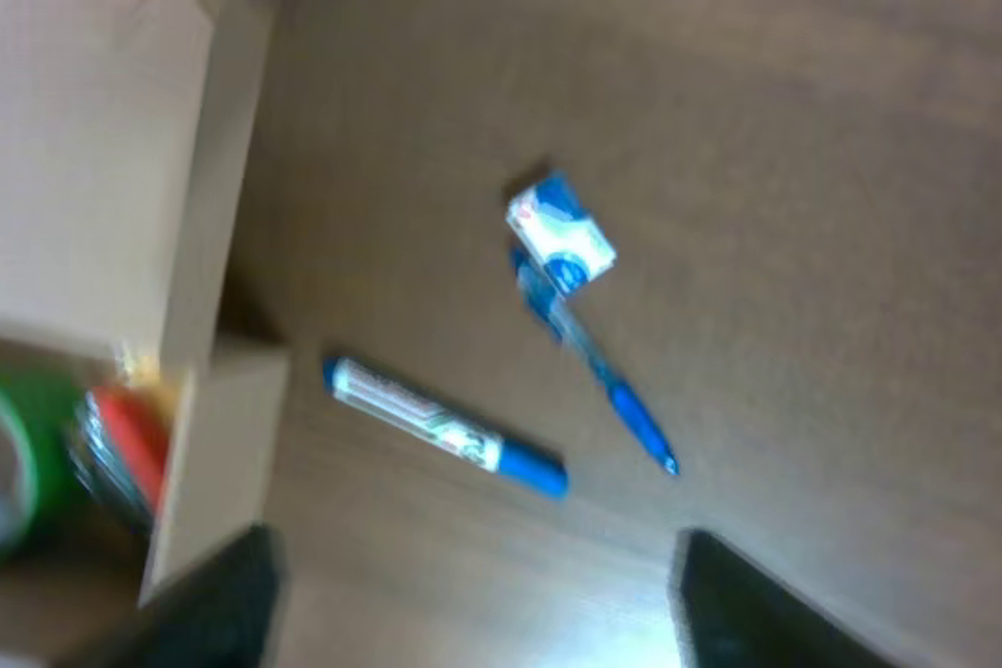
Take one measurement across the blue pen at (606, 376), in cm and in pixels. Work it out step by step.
Real size ≈ 13.7 cm
Edge pixels: (512, 260), (678, 465)
Size in the image = √((678 - 512)² + (465 - 260)²) = 264 px
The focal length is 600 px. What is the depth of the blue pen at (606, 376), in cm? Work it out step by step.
Distance = focal length · real size / size in the image = 600 · 13.7 / 264 = 31.1 cm
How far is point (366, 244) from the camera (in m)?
0.320
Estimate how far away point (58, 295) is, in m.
0.227
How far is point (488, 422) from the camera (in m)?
0.321
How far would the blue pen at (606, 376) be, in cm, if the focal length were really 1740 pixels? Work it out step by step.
Distance = focal length · real size / size in the image = 1740 · 13.7 / 264 = 90.3 cm
